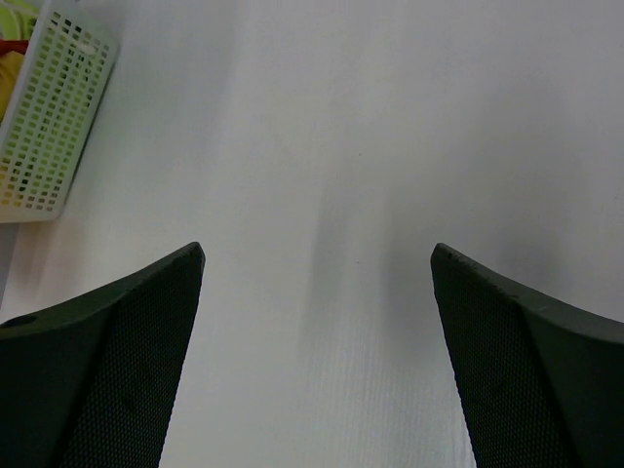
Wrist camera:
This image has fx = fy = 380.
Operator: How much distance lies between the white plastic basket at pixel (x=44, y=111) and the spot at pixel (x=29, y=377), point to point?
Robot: 0.536 meters.
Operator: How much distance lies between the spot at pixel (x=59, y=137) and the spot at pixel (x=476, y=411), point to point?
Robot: 0.575 meters.
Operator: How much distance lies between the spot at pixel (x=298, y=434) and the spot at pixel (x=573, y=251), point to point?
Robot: 0.200 meters.
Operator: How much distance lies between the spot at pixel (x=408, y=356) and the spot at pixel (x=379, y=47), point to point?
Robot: 0.233 meters.
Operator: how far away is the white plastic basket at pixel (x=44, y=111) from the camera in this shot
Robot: 0.474 meters.
